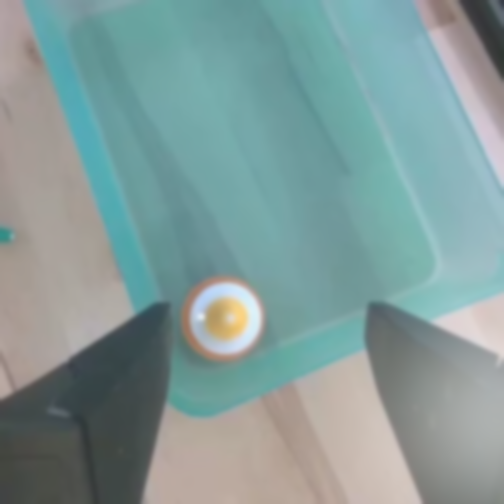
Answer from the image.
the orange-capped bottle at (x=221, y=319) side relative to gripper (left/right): left
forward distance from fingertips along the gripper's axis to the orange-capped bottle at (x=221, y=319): 5 cm
